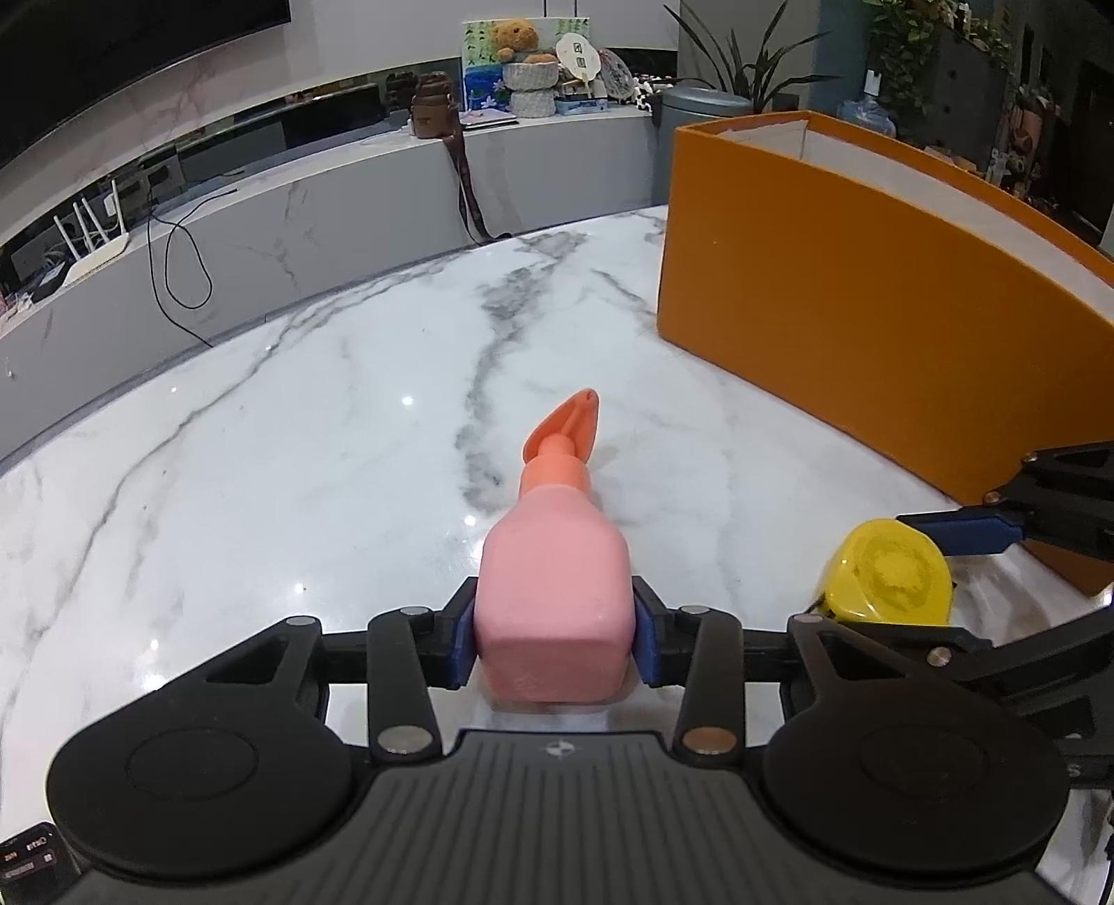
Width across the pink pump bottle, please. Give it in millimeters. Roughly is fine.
36
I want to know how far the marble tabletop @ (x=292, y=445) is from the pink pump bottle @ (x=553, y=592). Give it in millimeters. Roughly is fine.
176
